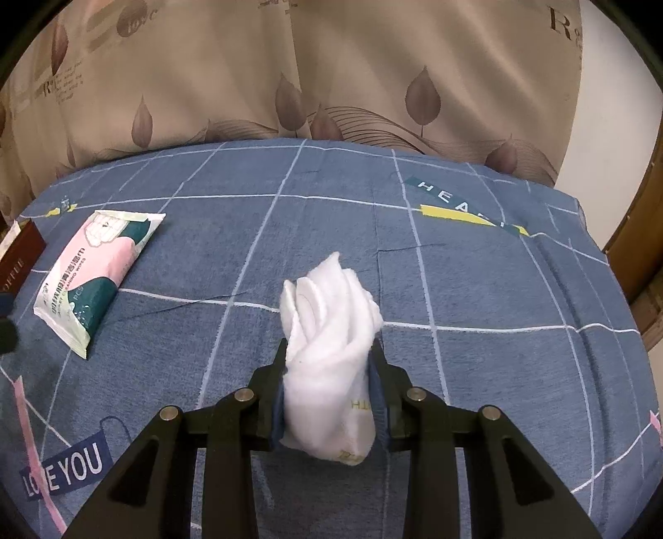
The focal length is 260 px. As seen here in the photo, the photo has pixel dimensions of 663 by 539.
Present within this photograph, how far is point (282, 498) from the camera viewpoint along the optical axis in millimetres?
80

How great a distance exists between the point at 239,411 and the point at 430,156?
0.379 metres

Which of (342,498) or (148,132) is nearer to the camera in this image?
(342,498)

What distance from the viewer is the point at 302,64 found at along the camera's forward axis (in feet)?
0.790

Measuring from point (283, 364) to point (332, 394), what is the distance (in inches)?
0.89

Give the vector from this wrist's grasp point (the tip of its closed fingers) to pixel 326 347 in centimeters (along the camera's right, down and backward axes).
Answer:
(-0.3, -1.4, 4.4)

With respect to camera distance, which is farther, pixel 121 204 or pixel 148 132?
pixel 148 132

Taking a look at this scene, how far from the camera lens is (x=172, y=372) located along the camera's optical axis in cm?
11.2

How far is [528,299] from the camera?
15.7 centimetres

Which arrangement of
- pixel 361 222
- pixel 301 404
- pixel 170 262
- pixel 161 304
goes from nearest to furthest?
1. pixel 301 404
2. pixel 161 304
3. pixel 170 262
4. pixel 361 222

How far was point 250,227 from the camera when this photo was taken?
0.191 metres

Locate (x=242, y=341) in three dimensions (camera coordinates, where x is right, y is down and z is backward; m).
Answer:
(-0.047, 0.032, -0.129)

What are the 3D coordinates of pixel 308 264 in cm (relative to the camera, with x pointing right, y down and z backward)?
(-1.5, -1.1, -16.8)

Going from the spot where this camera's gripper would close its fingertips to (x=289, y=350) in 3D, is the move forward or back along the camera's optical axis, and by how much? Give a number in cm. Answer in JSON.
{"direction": "back", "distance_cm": 3.6}

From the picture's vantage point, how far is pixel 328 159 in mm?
279

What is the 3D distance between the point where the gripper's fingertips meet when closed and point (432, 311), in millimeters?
68

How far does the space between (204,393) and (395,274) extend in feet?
0.448

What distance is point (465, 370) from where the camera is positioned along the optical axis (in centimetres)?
12.3

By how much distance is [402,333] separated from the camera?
139 mm

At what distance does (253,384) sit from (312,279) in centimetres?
4.8

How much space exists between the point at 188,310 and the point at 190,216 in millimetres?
108

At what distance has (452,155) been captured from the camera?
0.325m

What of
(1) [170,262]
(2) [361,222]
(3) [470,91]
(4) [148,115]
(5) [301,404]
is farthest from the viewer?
(4) [148,115]

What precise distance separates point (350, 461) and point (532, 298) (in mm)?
181

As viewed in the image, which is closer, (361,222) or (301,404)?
(301,404)

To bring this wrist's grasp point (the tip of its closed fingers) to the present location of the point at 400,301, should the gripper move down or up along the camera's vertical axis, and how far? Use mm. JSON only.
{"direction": "up", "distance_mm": 24}

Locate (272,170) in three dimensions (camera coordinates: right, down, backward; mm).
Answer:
(-64, -121, -257)
